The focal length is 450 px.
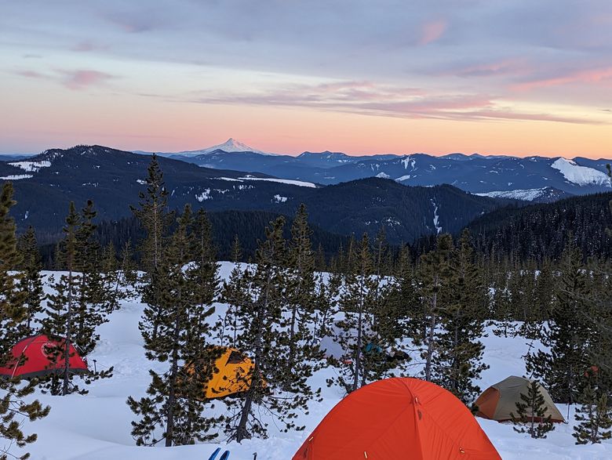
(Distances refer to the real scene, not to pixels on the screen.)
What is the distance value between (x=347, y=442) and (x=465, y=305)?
1915cm

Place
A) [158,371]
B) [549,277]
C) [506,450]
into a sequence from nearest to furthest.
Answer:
[506,450] → [158,371] → [549,277]

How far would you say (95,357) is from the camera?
34.8 meters

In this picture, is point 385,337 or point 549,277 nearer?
point 385,337

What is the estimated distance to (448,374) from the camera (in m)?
26.9

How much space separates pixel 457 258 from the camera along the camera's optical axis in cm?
2936

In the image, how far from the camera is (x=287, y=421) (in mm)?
22812

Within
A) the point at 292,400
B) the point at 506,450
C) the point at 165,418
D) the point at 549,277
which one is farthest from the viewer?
the point at 549,277

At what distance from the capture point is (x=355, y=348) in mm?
29703

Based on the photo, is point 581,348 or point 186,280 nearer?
point 186,280

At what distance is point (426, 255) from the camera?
2148cm

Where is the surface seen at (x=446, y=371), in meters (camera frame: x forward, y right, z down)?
(24.73, 7.76, 7.83)

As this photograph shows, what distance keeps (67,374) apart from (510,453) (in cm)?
2276

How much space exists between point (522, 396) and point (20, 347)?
29.4 m

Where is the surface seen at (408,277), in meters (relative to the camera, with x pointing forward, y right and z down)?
(53.50, 12.28, 5.64)

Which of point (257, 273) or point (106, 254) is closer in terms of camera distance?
point (257, 273)

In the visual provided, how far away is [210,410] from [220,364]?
9.78 ft

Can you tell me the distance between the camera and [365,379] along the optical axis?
105ft

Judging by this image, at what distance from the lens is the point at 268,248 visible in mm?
18203

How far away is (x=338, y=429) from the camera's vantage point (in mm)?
10883

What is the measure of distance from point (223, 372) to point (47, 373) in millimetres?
11345

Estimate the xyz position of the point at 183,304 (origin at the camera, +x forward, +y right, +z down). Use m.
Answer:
(17.00, -4.65, 2.84)

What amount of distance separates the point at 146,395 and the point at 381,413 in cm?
1840
